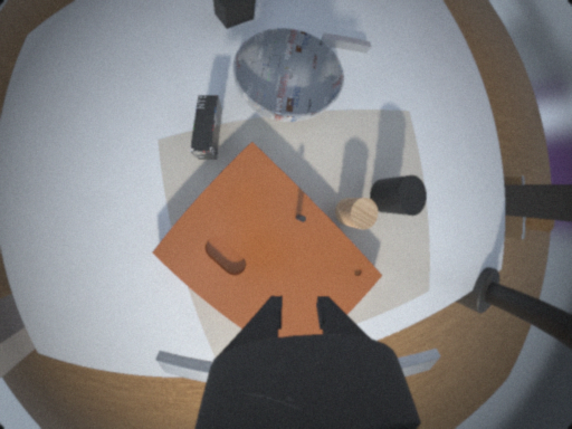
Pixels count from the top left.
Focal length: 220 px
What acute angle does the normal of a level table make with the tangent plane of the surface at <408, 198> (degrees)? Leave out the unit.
90

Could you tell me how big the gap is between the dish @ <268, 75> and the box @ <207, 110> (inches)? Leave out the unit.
0.8

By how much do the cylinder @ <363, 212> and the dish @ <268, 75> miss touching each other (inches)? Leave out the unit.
3.4

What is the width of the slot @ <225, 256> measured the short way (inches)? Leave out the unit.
0.8

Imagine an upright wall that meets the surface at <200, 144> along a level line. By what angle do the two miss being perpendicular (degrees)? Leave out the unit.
1

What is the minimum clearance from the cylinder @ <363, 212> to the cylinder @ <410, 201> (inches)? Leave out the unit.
0.6

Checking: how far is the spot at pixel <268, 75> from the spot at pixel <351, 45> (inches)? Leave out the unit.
4.5

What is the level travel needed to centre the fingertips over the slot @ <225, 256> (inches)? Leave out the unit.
2.0

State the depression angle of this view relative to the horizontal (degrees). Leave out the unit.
80

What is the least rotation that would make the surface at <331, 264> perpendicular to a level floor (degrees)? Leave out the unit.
90

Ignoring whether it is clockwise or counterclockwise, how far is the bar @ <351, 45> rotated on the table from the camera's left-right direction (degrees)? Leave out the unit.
5

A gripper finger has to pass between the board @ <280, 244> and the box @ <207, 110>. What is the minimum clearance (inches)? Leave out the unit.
0.6

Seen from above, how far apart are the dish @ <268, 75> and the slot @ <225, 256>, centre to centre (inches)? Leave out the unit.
7.3

